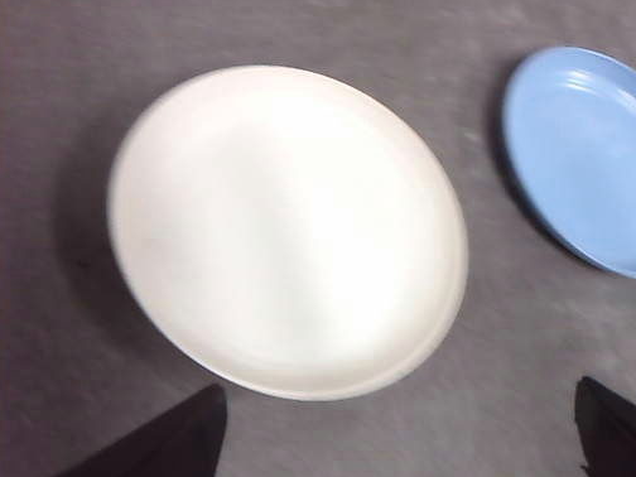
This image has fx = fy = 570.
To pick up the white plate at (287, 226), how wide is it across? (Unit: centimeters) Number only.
20.7
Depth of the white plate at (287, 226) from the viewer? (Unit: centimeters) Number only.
34.6
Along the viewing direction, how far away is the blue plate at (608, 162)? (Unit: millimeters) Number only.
484
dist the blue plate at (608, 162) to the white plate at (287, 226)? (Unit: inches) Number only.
11.3
